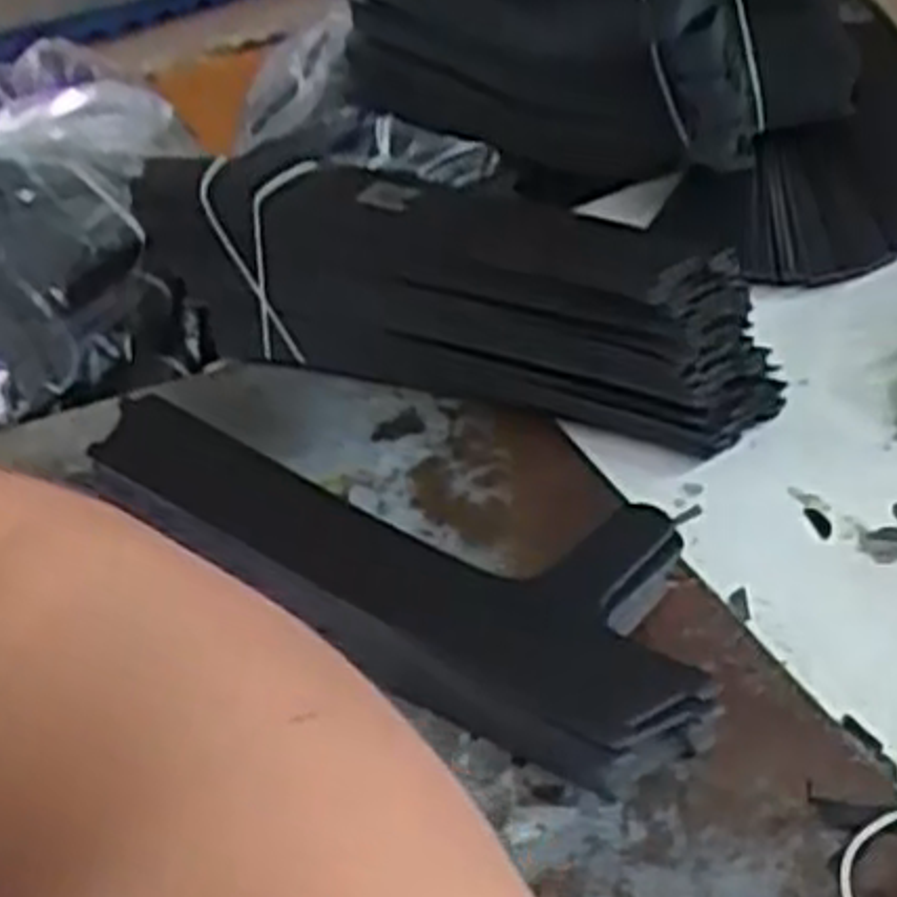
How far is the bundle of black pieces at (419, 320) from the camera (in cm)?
55.6
